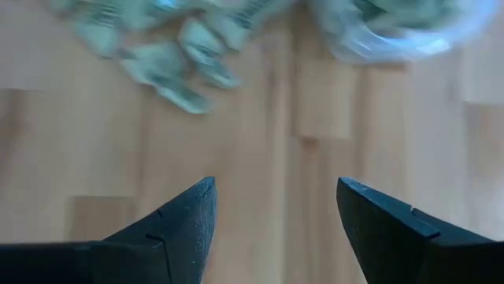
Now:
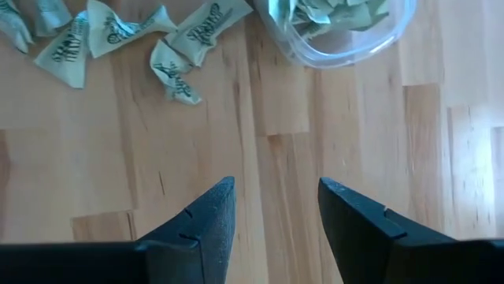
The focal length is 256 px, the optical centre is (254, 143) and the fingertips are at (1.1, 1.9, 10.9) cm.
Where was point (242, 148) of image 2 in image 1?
[270, 147]
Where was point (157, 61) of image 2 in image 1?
[192, 38]
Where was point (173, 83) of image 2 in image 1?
[205, 61]
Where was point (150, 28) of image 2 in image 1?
[191, 4]
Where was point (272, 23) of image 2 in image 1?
[325, 8]
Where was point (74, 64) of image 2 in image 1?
[107, 30]
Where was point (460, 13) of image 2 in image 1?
out of view
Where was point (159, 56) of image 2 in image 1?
[195, 34]
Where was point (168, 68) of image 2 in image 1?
[202, 46]
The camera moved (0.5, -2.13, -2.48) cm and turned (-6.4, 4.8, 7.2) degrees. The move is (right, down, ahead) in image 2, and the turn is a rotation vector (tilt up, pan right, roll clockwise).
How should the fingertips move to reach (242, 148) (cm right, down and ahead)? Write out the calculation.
Same point in image 1: (270, 147)
Lens distortion: small
Corrected for the turn = (270, 147) rotated by (6.4, -4.8, -7.2) degrees = (247, 118)
Disparity in y = 118 − 148 = -30 px
Pixels from centre = 118 − 143 = -25 px
Depth = (focal length × move down − pixels from centre × move ahead) ÷ disparity = (256 × (-2.13) − (-25) × (-2.48)) ÷ (-30) = (-545.28 − 62) ÷ (-30) = -607.28 ÷ (-30) = 20.2 cm
Right of the camera = (x − centre x) × depth ÷ focal length = (242 − 254) × 20.2 ÷ 256 = -0.9 cm
Down from the camera = (y − centre y) × depth ÷ focal length = (148 − 143) × 20.2 ÷ 256 = 0.4 cm
Offset = (right, down, depth) − fingertips = (-0.9, 0.4, 20.2) − (1.1, 1.9, 10.9) = (-2.0, -1.5, 9.3) cm
Between the fingers? no
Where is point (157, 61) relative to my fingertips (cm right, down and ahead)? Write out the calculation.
Same point in image 1: (192, 38)
Lens distortion: small
Corrected for the turn = (192, 38) rotated by (6.4, -4.8, -7.2) degrees = (149, 10)
Disparity in y = 10 − 61 = -51 px
Pixels from centre = 10 − 143 = -133 px
Depth = (focal length × move down − pixels from centre × move ahead) ÷ disparity = (256 × (-2.13) − (-133) × (-2.48)) ÷ (-51) = (-545.28 − 329.84) ÷ (-51) = -875.12 ÷ (-51) = 17.2 cm
Right of the camera = (x − centre x) × depth ÷ focal length = (157 − 254) × 17.2 ÷ 256 = -6.5 cm
Down from the camera = (y − centre y) × depth ÷ focal length = (61 − 143) × 17.2 ÷ 256 = -5.5 cm
Offset = (right, down, depth) − fingertips = (-6.5, -5.5, 17.2) − (1.1, 1.9, 10.9) = (-7.6, -7.4, 6.3) cm
Between the fingers? no
